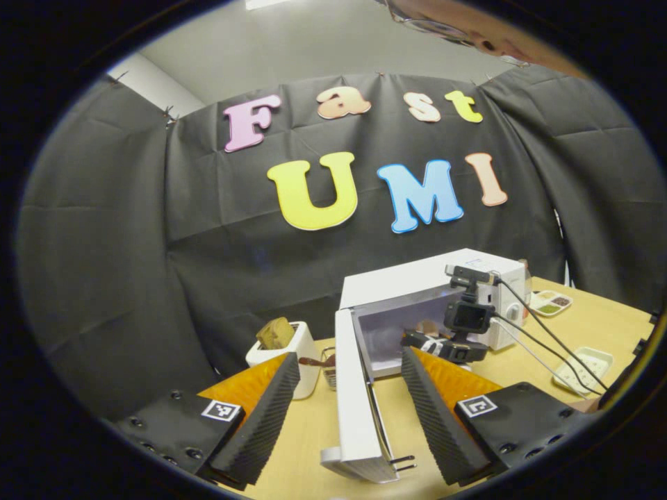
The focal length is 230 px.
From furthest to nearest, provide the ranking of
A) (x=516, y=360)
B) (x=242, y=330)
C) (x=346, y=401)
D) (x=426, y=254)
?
(x=426, y=254), (x=242, y=330), (x=516, y=360), (x=346, y=401)

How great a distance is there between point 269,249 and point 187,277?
1.198 ft

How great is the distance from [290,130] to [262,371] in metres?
1.04

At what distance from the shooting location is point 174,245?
715 mm

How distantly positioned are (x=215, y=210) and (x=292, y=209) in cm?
31.3

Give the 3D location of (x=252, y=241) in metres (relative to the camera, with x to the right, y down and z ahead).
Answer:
(-0.304, -0.038, 0.795)

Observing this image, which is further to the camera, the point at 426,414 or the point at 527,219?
the point at 527,219

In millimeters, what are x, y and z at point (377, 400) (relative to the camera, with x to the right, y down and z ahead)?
(100, 411, 411)

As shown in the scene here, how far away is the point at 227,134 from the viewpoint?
82.5 centimetres

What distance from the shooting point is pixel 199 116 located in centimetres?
81.0

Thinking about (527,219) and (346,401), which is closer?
(346,401)

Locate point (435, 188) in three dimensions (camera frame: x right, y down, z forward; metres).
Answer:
(0.445, -0.309, 0.864)

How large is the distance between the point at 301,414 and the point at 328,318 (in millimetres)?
452

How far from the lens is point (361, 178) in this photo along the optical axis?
86.4 cm

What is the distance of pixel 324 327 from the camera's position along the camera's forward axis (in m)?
0.81

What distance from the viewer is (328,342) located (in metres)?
0.78

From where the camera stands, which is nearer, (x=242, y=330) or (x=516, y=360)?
(x=516, y=360)

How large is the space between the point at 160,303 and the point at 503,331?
42.34 inches

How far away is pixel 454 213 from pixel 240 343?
1115 mm

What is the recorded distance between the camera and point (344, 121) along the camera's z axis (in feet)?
2.85

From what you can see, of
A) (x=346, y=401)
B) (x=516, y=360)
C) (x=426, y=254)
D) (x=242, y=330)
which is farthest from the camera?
(x=426, y=254)

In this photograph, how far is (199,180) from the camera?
2.563ft

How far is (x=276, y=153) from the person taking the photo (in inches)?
33.20
